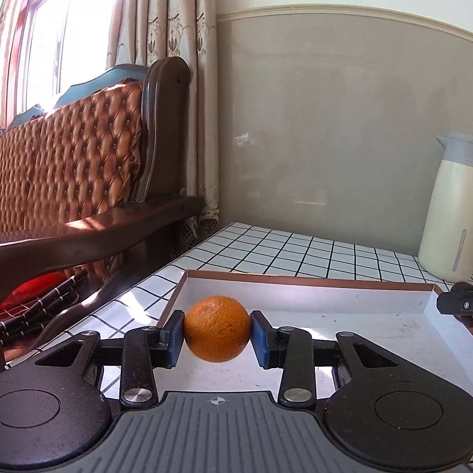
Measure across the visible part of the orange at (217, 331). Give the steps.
Physical size ≈ 3.5 cm
Opposite edges: (215, 295), (219, 362)
Size in pixels = sqrt((219 - 215)^2 + (362 - 295)^2) = 67 px
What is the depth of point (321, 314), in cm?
30.1
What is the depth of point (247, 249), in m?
0.50
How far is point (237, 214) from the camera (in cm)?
67.9
